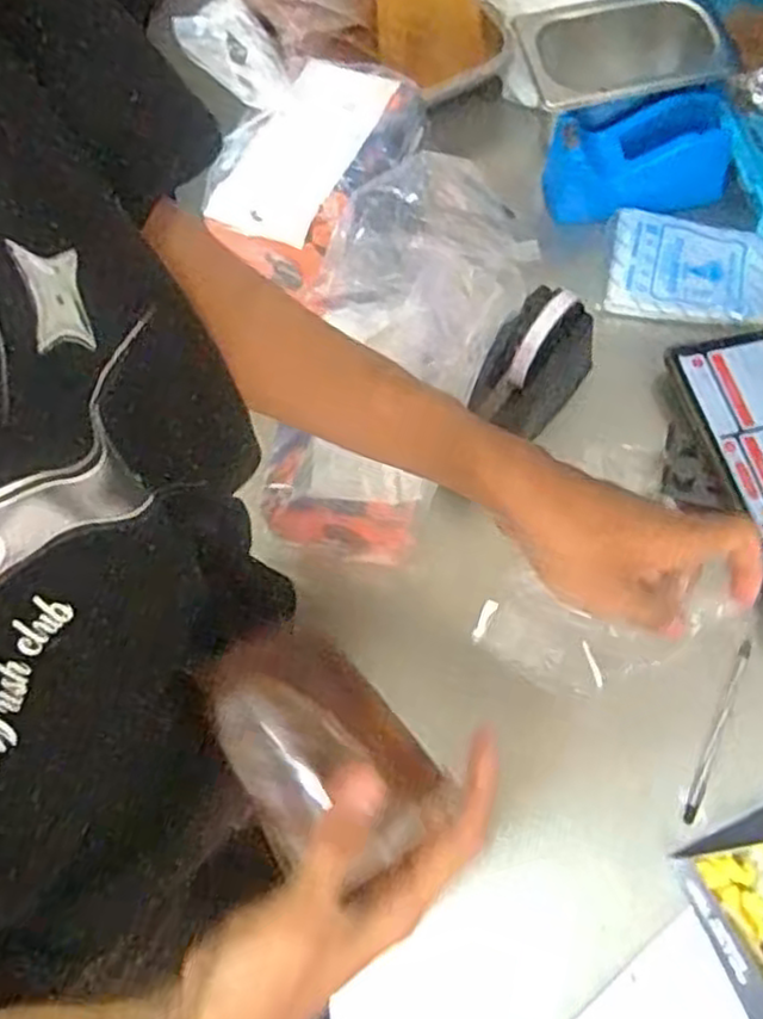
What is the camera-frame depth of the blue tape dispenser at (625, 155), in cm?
71.0
